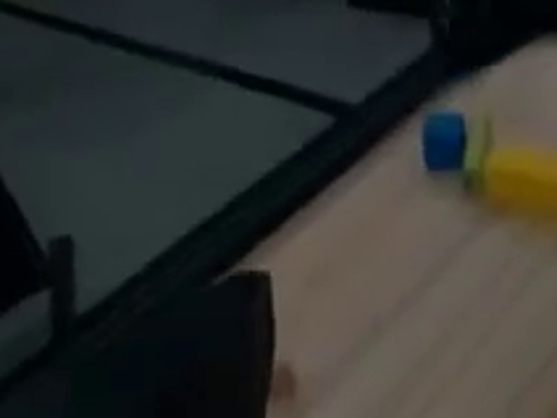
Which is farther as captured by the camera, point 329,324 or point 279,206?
point 279,206

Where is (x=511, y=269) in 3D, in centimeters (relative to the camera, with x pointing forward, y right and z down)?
(52.8, 14.8, 3.9)

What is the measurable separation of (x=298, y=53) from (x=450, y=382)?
7.473ft

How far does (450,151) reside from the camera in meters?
0.61

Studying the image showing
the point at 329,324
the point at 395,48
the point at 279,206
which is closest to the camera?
the point at 329,324

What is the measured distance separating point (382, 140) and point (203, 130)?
179.0 cm

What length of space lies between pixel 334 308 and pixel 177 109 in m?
2.09

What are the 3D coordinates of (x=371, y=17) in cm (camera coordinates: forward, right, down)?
(276.8, 30.9, -63.2)

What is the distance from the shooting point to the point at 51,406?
0.243 feet

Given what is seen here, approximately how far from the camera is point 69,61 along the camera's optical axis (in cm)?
299.2

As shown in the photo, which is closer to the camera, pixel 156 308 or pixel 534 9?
pixel 534 9

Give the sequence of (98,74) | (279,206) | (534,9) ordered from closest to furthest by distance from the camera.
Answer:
(534,9), (279,206), (98,74)

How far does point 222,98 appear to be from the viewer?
2551 mm

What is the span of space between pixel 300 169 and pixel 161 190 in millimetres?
1624

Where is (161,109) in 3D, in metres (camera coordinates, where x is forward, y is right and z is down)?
(2.592, -0.336, -0.298)

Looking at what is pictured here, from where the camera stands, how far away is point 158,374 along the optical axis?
7.9 cm

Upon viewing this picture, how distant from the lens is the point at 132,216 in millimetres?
2186

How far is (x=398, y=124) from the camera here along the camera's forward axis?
69.0cm

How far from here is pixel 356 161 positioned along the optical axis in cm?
66.3

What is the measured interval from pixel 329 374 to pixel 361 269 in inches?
3.46

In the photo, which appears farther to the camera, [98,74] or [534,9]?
[98,74]

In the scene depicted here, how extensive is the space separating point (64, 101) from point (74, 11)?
28.52 inches

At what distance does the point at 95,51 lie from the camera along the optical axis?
119.17 inches
